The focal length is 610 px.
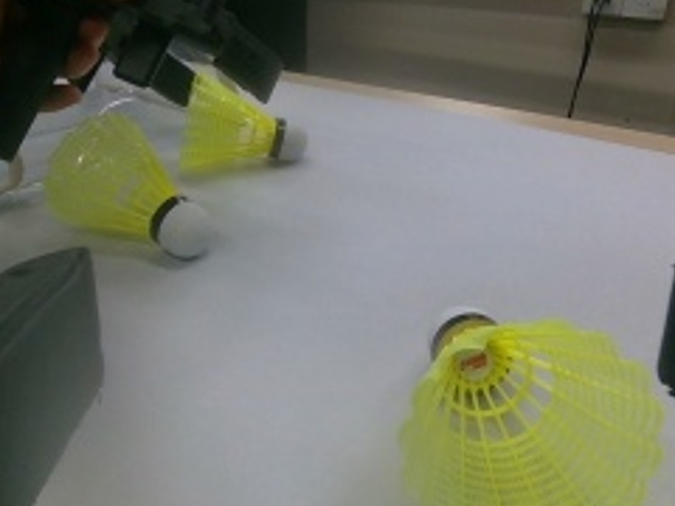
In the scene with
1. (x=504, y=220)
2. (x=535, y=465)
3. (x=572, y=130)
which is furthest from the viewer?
(x=572, y=130)

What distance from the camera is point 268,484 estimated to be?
180 millimetres

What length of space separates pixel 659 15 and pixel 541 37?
0.255 meters

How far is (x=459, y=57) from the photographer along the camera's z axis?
5.200ft

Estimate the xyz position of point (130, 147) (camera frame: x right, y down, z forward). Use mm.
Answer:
(-102, -52, 298)

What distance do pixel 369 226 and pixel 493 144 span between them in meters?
0.149

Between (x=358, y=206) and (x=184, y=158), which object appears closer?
(x=358, y=206)

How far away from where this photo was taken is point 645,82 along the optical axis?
1369mm

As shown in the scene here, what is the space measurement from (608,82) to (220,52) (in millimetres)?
1346

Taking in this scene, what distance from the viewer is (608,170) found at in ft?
1.242

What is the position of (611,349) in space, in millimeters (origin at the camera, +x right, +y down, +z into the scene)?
(68, 24, 153)

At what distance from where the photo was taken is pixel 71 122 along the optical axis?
473 millimetres

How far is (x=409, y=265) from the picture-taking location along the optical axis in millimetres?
286

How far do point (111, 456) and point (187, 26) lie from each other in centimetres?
18.7

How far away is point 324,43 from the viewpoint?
180.4 cm

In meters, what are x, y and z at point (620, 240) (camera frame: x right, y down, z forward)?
(0.139, -0.006, 0.302)

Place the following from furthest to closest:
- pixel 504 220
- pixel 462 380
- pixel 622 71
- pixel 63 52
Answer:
pixel 622 71
pixel 504 220
pixel 63 52
pixel 462 380

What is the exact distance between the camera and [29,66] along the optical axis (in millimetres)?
271

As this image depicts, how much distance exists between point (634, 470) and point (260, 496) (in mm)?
102

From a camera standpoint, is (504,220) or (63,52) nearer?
(63,52)

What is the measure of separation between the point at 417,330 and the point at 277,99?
0.339m

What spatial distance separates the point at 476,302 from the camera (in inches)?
10.18
